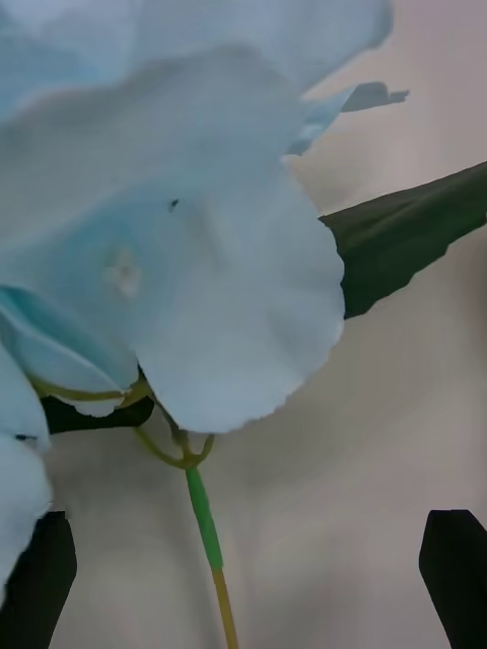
* **point-to-point distance the point at (101, 535)–the stem at (203, 517):** 34 mm
* **sensor-to-stem at (203, 517) distance:** 127 mm
* **spatial distance the point at (462, 345) to the point at (183, 559):** 117 mm
* **3D distance between the point at (424, 120) and the point at (271, 470):** 137 mm
* **depth of the point at (434, 398):** 134 mm
